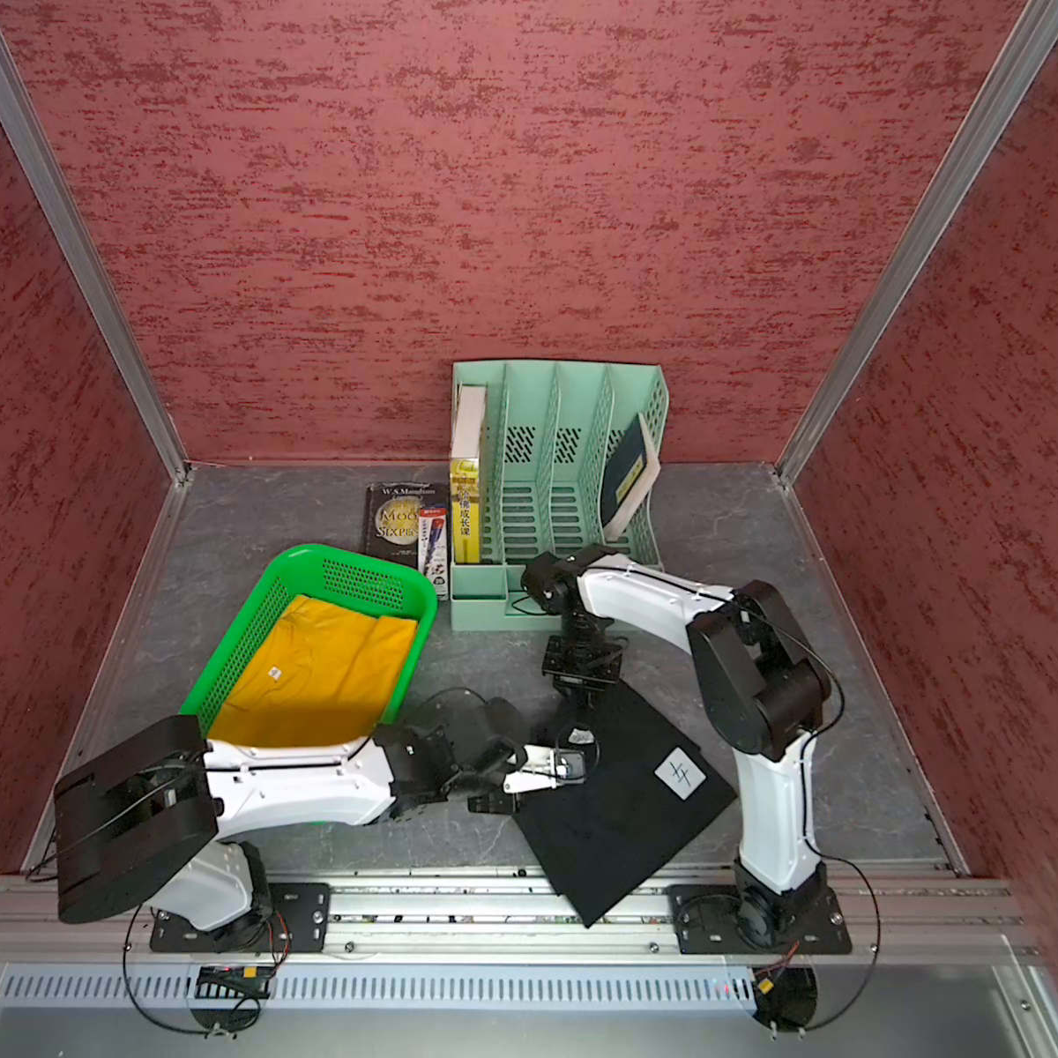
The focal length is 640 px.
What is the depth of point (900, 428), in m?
0.971
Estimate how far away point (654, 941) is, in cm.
74.3
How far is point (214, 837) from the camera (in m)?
0.428
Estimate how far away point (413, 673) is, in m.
0.859
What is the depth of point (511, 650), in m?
0.987
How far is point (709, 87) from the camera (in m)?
0.772
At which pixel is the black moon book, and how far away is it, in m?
(392, 507), 1.140 m
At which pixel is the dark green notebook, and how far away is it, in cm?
(631, 467), 102.7 cm
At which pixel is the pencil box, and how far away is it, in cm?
(433, 524), 109.3 cm
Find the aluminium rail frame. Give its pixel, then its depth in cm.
(473, 964), 74.5 cm
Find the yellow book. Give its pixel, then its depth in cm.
(465, 456), 86.4 cm
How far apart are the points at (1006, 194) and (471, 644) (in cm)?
90.5
